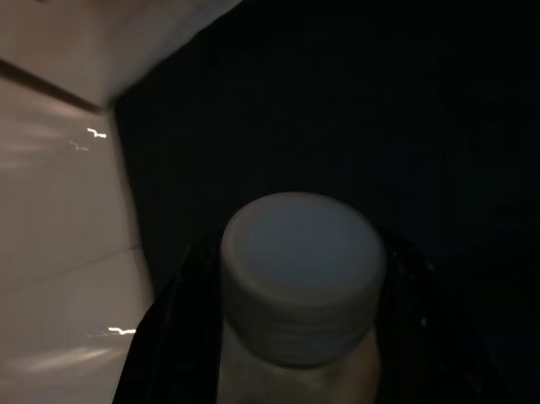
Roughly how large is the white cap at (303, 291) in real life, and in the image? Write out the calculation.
Real size ~ 3.6 cm
Edges: (303, 193), (303, 365)
Apparent size = 365 - 193 = 172 px
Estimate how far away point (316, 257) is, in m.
0.077
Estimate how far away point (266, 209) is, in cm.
8.9
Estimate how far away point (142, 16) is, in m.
0.910
